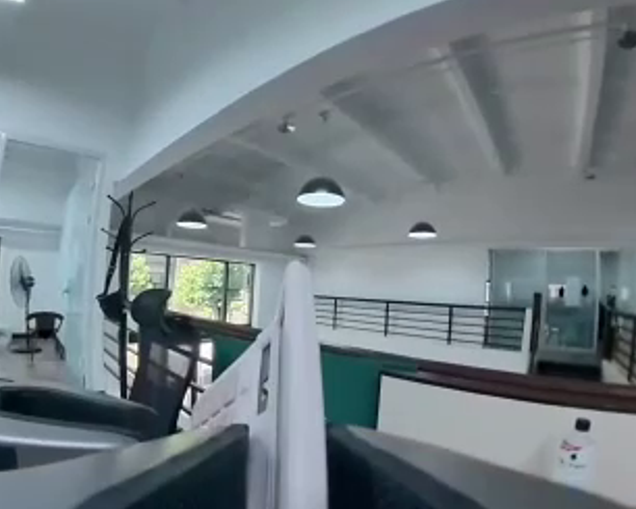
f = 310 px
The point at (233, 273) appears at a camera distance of 6.47 metres.
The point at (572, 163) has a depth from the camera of 4.26 metres.
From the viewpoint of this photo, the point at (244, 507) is 0.09 metres away.
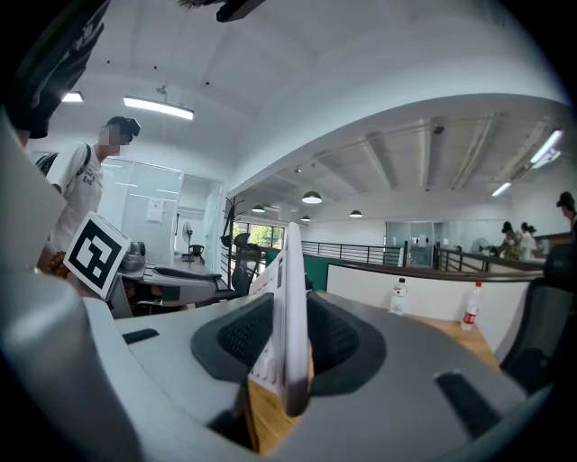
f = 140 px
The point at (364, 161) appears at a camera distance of 3.42 metres.
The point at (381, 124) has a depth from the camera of 0.87 metres.
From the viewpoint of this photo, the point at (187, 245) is 3.96 metres away.
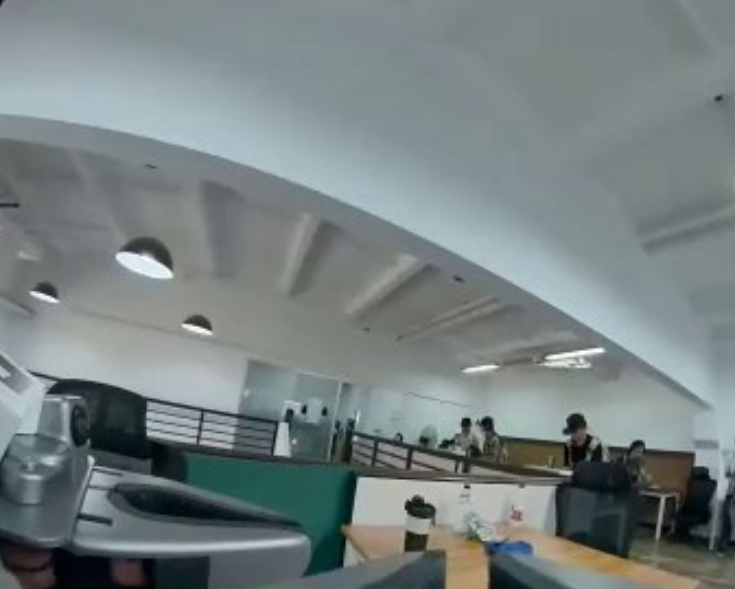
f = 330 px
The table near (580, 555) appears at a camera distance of 0.84 metres.
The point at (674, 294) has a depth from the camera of 2.85 metres.
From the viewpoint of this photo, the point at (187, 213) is 4.43 metres away.
